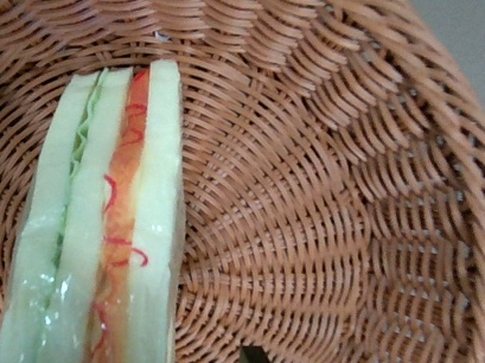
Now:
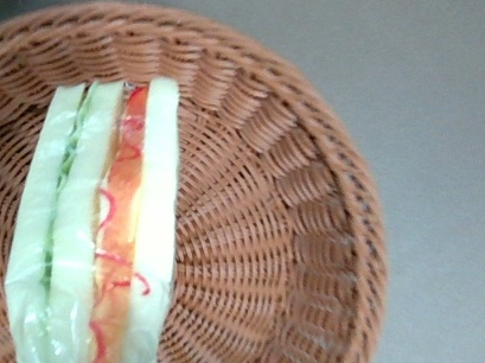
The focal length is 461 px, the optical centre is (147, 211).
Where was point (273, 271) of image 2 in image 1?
[343, 284]
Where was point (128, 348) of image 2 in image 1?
moved
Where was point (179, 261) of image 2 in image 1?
[222, 271]
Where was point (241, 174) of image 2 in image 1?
[307, 158]
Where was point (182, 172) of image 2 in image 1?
[229, 154]
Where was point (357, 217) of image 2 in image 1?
[484, 221]
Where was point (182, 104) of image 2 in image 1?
[231, 64]
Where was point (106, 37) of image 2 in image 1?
out of view
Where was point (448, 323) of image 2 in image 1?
out of view
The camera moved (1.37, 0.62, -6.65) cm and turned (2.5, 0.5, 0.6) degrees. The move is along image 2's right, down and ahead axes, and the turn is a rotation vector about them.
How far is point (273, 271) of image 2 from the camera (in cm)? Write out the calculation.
Same point in image 1: (343, 284)
Lens distortion: small
Corrected for the turn = (343, 284) rotated by (-2.5, -0.5, -0.6) degrees = (341, 302)
Parallax in x = 341 − 273 = 68 px
Pixels from centre = 341 − 147 = 194 px
Depth = (focal length × move right − pixels from centre × move ahead) / parallax = (461 × 1.37 − 194 × (-6.65)) / 68 = (631.57 − (-1290.1)) / 68 = 1921.67 / 68 = 28.3 cm
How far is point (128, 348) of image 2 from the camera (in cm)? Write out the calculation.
Same point in image 1: it moved, so can't triangulate
Depth by eye ≈ 12.3 cm
